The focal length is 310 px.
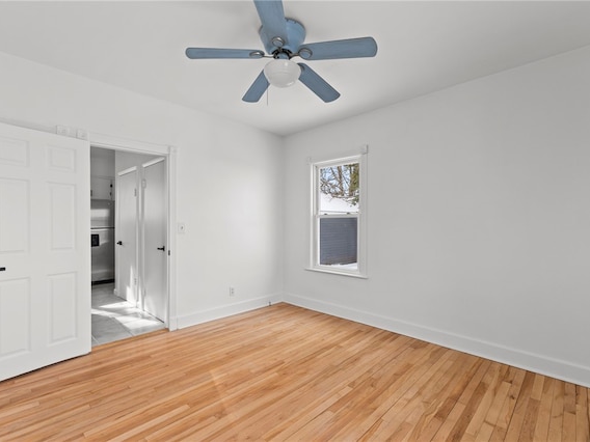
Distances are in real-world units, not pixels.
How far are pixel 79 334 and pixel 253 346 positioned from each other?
5.44ft

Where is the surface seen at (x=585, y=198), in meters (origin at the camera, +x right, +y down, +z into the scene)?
(2.32, -0.18, 2.56)

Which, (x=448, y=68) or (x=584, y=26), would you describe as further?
(x=448, y=68)

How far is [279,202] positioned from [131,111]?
242cm

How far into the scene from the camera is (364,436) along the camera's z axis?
1.89 meters

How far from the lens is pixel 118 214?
5.02 metres

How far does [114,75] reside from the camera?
9.28 ft

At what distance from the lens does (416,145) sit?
348cm

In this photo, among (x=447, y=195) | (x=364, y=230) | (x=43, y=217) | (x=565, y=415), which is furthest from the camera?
(x=364, y=230)

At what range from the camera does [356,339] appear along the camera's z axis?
3389 mm

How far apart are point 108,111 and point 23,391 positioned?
8.33 ft

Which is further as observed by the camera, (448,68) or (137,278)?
(137,278)

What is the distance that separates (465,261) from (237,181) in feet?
9.58

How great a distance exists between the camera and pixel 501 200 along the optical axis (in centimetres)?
295

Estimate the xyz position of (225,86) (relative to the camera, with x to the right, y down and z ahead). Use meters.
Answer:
(-0.71, -1.38, 3.11)

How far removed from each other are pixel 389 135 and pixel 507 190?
4.46 feet

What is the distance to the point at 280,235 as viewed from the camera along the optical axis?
4.88m

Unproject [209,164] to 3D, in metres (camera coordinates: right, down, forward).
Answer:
(-1.11, -0.73, 3.91)

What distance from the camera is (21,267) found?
8.03 ft

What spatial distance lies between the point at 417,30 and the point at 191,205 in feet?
9.44

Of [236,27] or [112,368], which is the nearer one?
[236,27]

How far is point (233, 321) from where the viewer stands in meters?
3.91

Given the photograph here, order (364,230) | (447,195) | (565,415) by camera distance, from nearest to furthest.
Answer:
(565,415), (447,195), (364,230)
